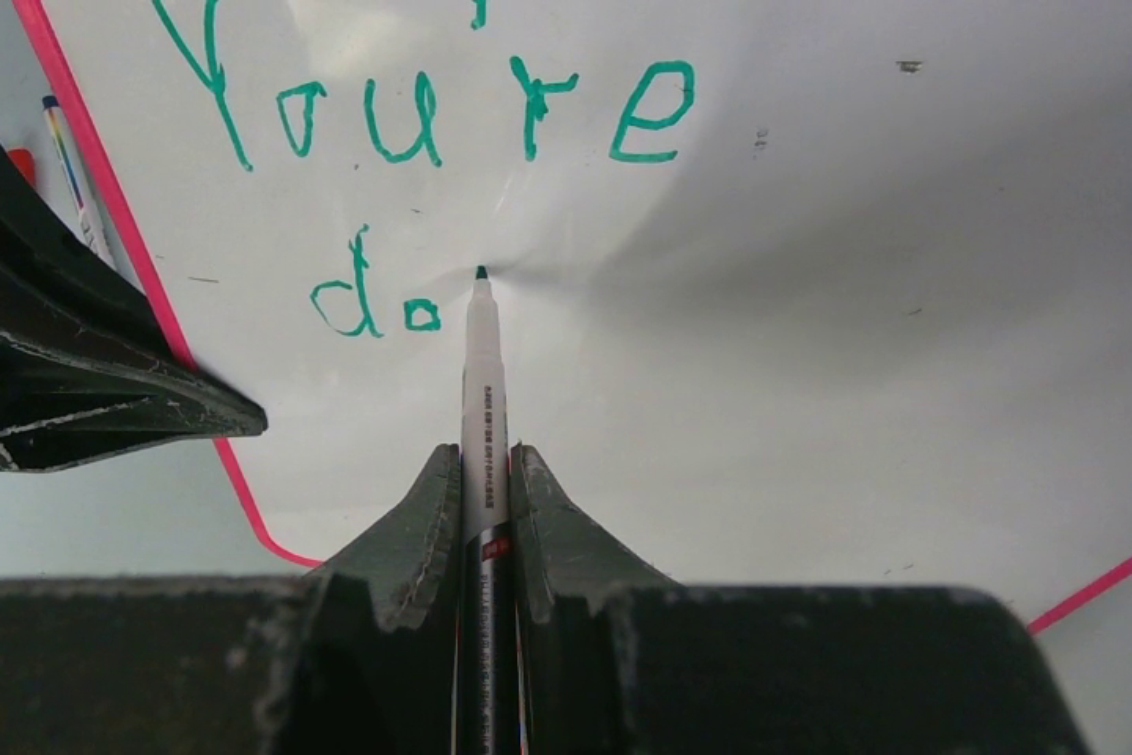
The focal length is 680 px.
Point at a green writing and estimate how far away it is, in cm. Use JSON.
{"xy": [673, 66], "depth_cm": 14.0}
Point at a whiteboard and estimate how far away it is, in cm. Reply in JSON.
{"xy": [812, 235], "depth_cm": 16.5}
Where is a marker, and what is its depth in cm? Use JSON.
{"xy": [488, 656], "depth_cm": 10.0}
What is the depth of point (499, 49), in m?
0.142
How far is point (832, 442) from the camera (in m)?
0.220
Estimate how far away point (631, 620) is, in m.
0.039
